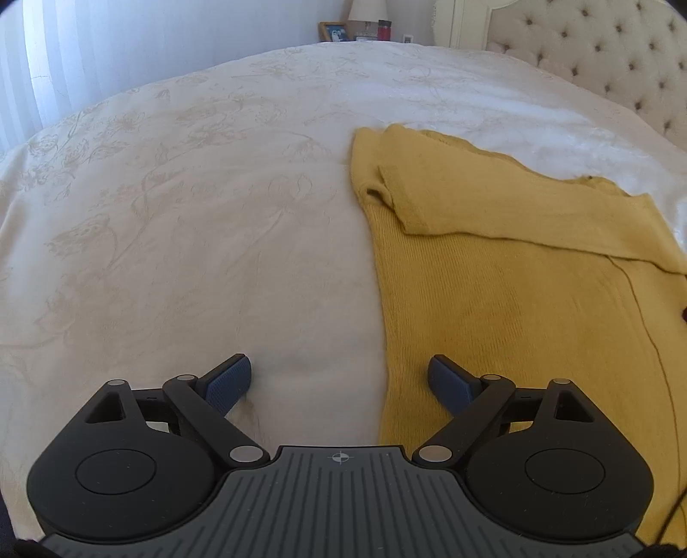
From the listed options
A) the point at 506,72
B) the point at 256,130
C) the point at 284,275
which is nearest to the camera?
the point at 284,275

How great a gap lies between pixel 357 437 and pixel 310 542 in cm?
8.6

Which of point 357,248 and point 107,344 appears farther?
point 357,248

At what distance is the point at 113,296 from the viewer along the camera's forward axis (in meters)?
0.157

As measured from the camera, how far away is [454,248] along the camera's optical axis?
0.631 ft

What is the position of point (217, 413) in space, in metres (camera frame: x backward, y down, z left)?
(-0.076, 0.033, 0.032)

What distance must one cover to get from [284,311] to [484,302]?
0.108m

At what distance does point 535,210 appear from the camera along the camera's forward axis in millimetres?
230

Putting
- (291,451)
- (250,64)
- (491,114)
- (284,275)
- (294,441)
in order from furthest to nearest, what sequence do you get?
1. (250,64)
2. (491,114)
3. (284,275)
4. (294,441)
5. (291,451)

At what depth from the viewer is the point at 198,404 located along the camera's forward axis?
0.078m

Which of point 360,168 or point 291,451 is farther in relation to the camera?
point 360,168

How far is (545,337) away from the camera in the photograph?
0.149 metres

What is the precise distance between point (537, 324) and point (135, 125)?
473mm

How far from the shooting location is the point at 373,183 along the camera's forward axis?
8.69 inches

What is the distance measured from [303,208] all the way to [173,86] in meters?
0.420

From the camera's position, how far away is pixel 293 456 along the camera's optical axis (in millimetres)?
61

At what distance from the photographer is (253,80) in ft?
1.417

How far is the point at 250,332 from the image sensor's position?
0.152m

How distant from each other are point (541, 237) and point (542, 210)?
4.6 cm

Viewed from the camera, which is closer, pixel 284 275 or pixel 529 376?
pixel 529 376

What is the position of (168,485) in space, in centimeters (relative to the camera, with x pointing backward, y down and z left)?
(-4.7, 3.8, 3.3)

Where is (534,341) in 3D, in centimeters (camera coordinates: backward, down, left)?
(-14.7, 2.8, -10.5)

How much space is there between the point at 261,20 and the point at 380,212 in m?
1.458
